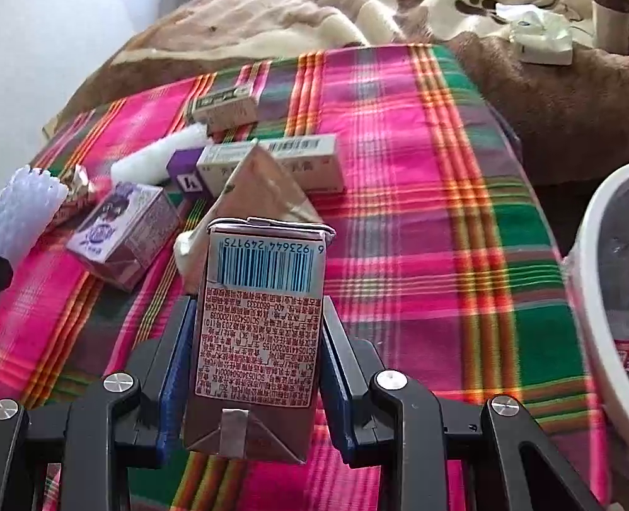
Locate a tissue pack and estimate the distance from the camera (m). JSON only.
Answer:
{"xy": [541, 38], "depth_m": 0.425}

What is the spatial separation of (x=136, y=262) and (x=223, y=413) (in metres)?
0.179

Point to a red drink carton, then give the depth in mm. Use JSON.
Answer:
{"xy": [258, 331], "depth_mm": 99}

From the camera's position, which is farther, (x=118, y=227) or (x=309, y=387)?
(x=118, y=227)

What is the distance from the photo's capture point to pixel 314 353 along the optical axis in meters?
0.100

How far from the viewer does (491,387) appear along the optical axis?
0.161 metres

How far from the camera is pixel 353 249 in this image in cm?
23.2

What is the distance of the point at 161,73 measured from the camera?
597 mm

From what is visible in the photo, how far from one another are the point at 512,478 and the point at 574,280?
0.565 ft

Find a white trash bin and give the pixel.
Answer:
[604,331]

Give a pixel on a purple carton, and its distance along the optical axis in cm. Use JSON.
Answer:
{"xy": [125, 242], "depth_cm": 23.3}

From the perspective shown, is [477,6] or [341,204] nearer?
[341,204]

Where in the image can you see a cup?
(614,12)

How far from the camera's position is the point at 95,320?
0.766 feet

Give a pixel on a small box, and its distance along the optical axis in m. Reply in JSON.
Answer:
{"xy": [226, 107], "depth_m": 0.338}

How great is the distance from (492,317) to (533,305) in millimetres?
25

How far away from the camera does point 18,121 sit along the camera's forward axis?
3.396ft

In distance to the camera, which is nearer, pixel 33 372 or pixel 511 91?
pixel 33 372

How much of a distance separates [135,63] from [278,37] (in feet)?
0.932

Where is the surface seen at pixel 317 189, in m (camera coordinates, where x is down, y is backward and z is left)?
(-0.045, -0.262, -0.002)

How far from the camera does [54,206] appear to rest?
17.3cm

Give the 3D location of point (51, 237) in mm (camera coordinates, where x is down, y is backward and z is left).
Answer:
(-11, -305, 245)

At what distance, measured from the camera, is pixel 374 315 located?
20.1cm
